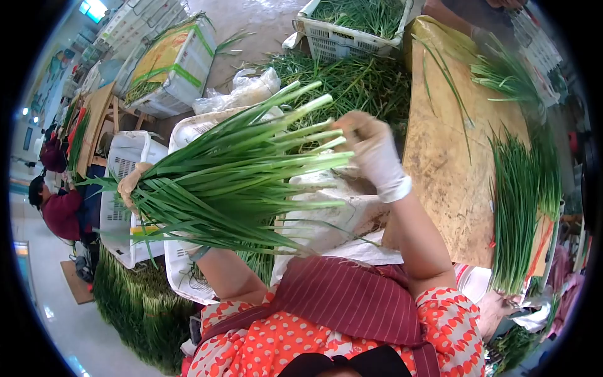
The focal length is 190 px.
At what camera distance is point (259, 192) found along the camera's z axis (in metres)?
0.21

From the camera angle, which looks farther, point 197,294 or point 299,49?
point 299,49

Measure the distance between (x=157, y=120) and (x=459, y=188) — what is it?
170.0 centimetres

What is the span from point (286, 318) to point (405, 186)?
22.2 cm

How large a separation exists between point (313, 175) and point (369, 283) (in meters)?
0.28

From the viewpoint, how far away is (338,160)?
0.20 meters

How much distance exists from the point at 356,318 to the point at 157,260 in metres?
1.30

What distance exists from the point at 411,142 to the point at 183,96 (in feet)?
3.62

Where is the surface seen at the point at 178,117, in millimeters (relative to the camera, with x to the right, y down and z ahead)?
(-813, -460, 1002)

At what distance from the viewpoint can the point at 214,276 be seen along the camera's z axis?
0.27 metres

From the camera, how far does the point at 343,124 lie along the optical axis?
0.21m

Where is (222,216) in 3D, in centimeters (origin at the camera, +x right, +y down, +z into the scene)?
(-8.6, 3.1, 19.1)

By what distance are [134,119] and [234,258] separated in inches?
56.65

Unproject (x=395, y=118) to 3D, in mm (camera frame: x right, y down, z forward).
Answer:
(347, -264, 641)

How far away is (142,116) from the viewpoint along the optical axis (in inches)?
35.14

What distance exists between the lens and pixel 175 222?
193 mm

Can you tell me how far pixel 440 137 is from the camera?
0.36 meters

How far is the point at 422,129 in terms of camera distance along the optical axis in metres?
0.36

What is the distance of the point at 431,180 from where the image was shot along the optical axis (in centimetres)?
34.7
